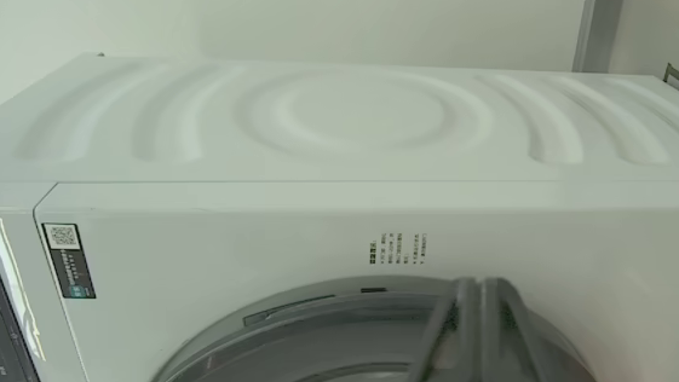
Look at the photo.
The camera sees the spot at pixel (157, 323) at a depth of 48.5cm.
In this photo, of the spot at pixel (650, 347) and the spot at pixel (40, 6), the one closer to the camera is the spot at pixel (650, 347).
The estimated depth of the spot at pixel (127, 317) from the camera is 48.3cm.
